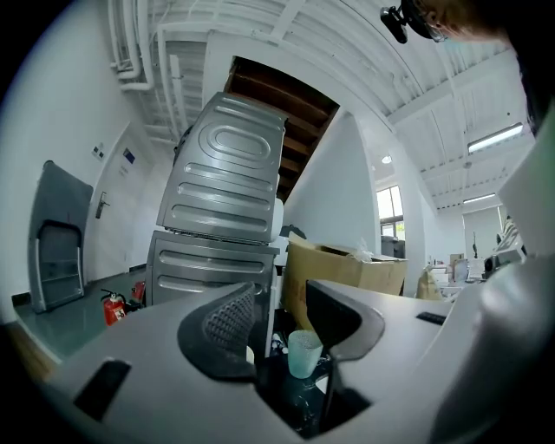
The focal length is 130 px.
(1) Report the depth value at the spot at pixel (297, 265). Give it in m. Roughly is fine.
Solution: 0.69 m
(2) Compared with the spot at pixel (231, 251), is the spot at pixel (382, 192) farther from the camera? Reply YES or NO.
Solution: YES
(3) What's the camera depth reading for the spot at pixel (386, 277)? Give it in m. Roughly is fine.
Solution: 0.46 m
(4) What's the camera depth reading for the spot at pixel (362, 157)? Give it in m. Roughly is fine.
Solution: 1.06 m
